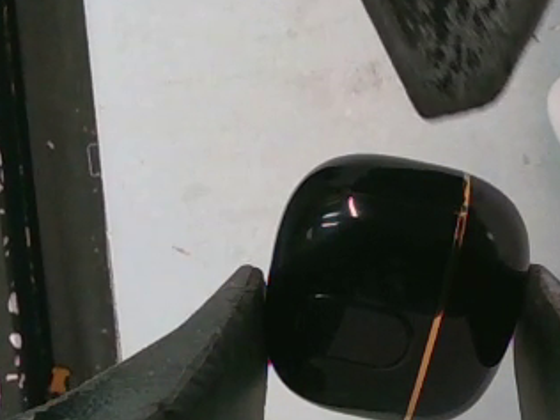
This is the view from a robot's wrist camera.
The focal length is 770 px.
Looking through the camera, the point at (130, 286) is about 0.297m away.
Looking through the camera, the point at (427, 66) is about 0.105m away.
The point at (527, 178) lies at roughly 0.304m from the camera.
